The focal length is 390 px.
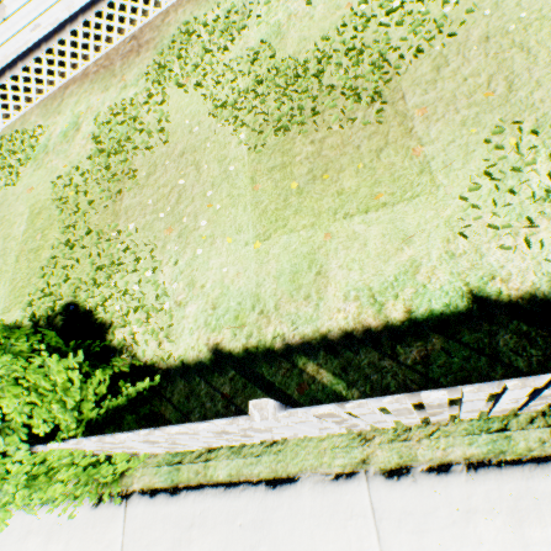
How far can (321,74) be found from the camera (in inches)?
204

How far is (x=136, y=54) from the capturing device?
729cm

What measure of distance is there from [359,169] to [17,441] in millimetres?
3878

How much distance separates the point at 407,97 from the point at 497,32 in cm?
121

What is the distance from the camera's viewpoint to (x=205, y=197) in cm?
504

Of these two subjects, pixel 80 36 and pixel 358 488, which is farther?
pixel 80 36

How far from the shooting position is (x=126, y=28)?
7631 millimetres

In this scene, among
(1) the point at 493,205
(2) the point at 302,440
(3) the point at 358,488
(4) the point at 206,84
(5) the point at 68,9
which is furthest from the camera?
(5) the point at 68,9

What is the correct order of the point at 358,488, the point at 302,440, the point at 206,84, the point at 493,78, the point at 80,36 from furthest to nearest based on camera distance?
the point at 80,36 > the point at 206,84 > the point at 493,78 > the point at 302,440 > the point at 358,488

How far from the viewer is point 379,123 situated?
450cm

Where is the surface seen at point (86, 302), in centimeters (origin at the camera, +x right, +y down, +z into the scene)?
(-246, 34, 506)

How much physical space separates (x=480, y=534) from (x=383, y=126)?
3.82m

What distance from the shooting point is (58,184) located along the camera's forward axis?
644 centimetres

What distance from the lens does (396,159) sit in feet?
13.9

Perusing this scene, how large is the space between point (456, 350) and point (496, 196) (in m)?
1.51

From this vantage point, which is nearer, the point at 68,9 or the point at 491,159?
the point at 491,159

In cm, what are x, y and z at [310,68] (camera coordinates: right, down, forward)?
(46, -284, 528)

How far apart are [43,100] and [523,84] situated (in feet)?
28.1

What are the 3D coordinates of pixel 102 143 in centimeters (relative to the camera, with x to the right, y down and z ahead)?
(-289, -221, 638)

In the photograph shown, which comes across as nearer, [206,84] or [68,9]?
[206,84]

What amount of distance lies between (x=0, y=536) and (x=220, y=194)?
14.2 ft

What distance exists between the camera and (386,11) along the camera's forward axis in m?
5.12

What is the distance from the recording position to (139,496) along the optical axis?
144 inches
